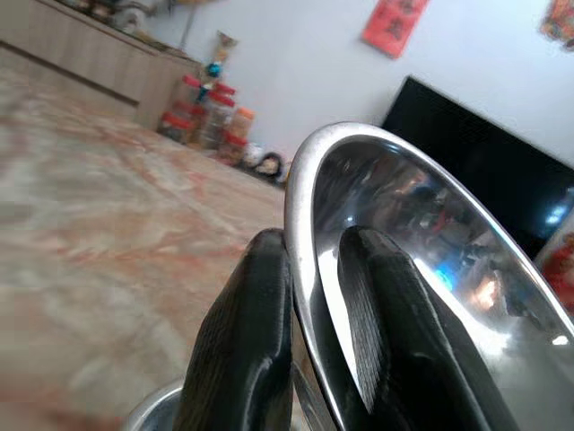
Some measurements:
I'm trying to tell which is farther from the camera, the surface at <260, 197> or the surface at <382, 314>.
surface at <260, 197>
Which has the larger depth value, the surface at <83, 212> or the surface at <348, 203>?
surface at <83, 212>
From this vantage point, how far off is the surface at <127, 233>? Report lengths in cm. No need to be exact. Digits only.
43
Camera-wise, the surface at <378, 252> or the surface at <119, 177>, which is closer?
surface at <378, 252>
